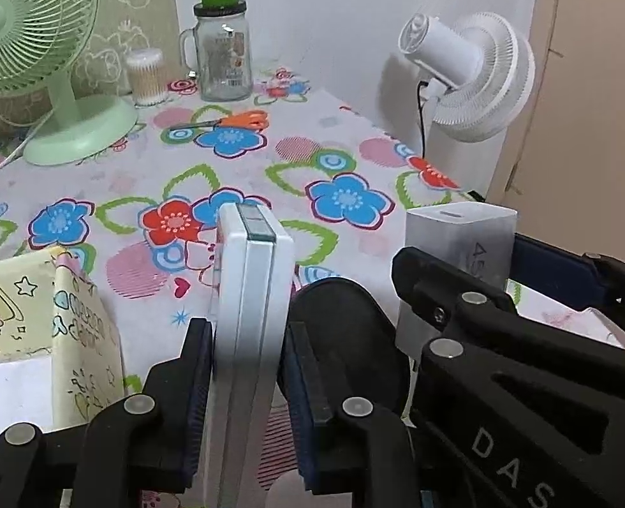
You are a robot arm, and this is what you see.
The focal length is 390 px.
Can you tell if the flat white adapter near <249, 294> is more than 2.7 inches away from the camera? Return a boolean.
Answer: true
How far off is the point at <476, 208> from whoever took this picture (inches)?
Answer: about 5.7 inches
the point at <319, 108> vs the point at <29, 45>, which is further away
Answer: the point at <319, 108>
